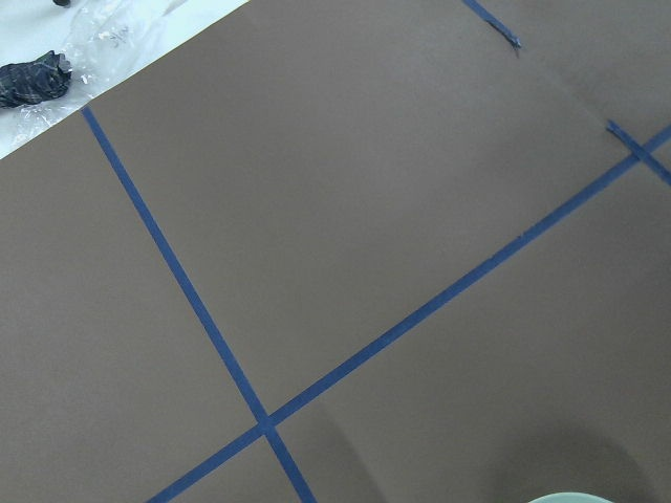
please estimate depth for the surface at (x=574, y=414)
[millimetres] 366
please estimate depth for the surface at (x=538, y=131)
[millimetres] 447
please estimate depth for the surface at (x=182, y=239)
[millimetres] 458
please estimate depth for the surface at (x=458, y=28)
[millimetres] 495
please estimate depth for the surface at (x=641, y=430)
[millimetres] 356
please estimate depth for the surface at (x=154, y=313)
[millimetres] 437
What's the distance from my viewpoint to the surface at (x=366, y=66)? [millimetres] 495
